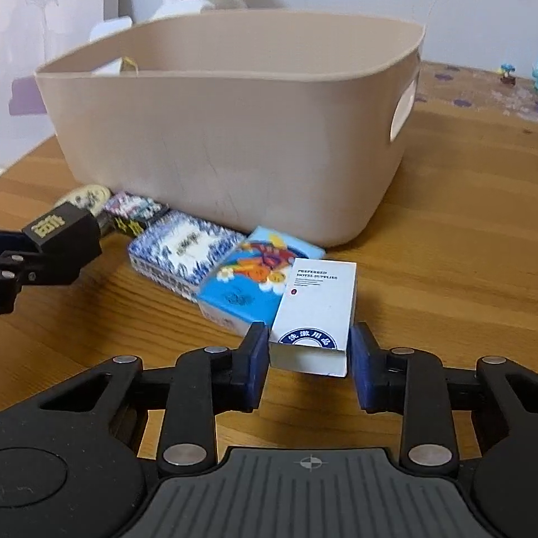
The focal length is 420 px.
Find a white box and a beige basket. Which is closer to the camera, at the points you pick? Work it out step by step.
White box: at (314, 318), depth: about 15.2 cm
Beige basket: at (246, 119), depth: about 21.0 cm
Compare the depths: 15.2 < 21.0
Answer: white box
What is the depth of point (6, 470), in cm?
4.3
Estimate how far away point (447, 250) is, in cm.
27.4
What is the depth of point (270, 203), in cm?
24.8
